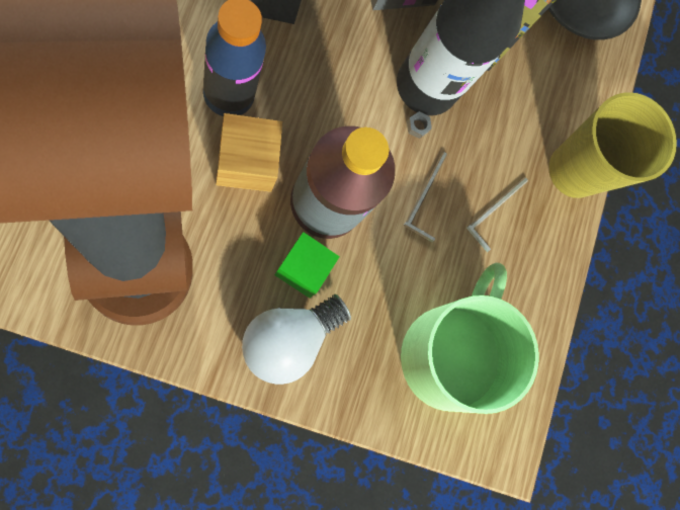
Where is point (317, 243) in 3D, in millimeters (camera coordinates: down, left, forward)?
(-9, 18, 622)

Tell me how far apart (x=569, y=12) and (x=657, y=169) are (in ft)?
0.67

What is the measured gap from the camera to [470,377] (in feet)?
2.17

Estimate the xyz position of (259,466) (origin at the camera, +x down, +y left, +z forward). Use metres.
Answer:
(0.364, 0.138, 1.322)

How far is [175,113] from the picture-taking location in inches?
8.25

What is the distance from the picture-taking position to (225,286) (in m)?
0.64

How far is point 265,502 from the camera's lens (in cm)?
131.4

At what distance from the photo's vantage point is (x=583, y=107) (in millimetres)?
733

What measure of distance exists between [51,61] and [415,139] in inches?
20.25

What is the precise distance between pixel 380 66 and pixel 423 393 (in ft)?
0.97

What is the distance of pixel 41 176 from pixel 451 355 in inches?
19.55

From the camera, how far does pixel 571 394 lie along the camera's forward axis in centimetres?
145.6

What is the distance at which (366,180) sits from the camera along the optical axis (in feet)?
1.77

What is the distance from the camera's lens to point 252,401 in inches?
24.62

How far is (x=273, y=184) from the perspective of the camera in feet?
2.09

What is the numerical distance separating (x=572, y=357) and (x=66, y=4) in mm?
1386

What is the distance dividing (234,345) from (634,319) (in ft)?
3.63

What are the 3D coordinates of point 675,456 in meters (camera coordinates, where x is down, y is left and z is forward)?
(0.390, -0.648, 1.476)
